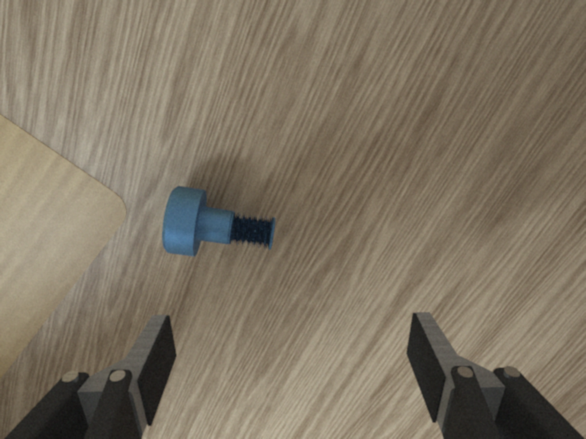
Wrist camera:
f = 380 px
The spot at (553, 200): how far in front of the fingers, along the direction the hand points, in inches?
2 in or so.

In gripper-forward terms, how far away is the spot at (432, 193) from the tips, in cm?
5 cm more.

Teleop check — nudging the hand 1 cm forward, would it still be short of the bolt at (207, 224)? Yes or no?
yes

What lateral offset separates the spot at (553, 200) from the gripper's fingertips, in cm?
Roughly 13 cm right.

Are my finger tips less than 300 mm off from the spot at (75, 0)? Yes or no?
yes

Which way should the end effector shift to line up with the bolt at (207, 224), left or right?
Left for the bolt at (207, 224).

